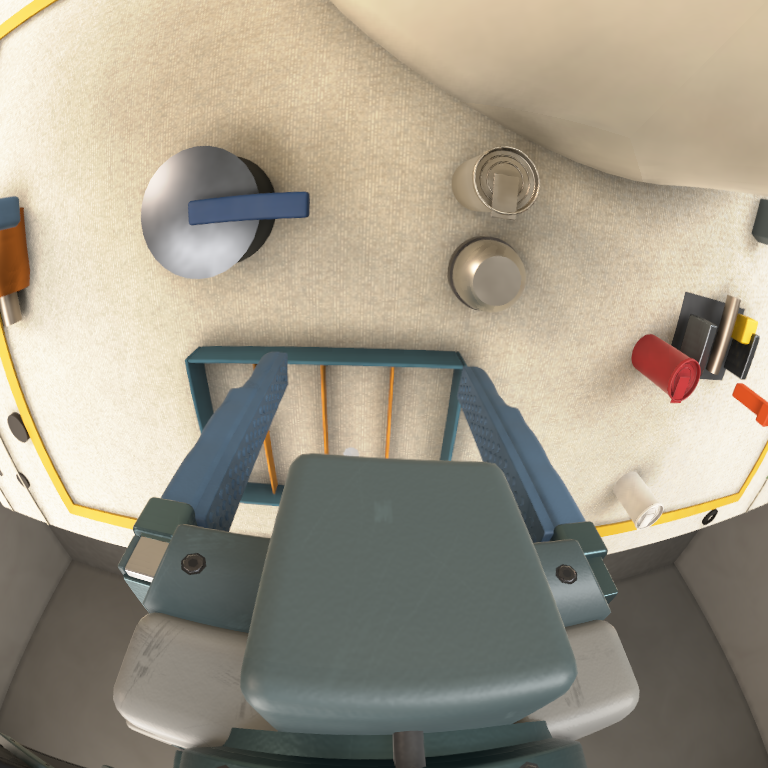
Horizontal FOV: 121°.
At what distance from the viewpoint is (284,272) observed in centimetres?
23.3

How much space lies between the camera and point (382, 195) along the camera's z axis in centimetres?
21.2

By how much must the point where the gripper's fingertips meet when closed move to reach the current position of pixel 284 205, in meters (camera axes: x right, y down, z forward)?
(-0.046, -0.086, -0.004)

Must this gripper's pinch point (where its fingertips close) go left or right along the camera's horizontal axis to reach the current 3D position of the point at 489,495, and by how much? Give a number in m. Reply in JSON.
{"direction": "right", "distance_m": 0.018}

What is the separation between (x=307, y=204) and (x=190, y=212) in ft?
0.215

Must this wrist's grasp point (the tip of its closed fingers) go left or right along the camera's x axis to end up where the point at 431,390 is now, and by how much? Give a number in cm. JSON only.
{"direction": "right", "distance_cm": 4.1}

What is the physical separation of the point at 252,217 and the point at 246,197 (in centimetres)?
1.1

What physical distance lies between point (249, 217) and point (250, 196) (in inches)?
0.44

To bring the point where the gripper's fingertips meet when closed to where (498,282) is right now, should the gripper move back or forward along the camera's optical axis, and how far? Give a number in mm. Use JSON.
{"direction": "forward", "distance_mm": 43}

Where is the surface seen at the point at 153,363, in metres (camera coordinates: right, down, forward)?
(-0.191, -0.017, 0.260)

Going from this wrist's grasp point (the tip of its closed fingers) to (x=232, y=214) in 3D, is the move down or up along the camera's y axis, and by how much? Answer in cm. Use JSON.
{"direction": "up", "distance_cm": 8.4}

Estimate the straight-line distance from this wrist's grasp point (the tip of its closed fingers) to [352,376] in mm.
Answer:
105

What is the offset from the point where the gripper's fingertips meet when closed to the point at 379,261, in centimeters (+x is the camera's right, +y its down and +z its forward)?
(0.1, -7.7, 6.4)

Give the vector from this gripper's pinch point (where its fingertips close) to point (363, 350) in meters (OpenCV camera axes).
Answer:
(-0.010, -0.020, 0.088)

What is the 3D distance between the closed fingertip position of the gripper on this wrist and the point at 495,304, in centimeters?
10.0

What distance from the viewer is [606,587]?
0.063 m

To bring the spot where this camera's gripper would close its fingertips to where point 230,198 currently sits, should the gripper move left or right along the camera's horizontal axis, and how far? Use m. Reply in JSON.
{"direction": "left", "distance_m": 0.075}

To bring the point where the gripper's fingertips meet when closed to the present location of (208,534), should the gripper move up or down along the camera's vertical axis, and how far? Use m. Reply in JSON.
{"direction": "down", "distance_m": 0.032}

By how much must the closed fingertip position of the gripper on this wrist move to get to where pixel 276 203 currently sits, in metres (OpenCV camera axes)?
(-0.050, -0.087, -0.005)

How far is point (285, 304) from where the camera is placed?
24.4 cm
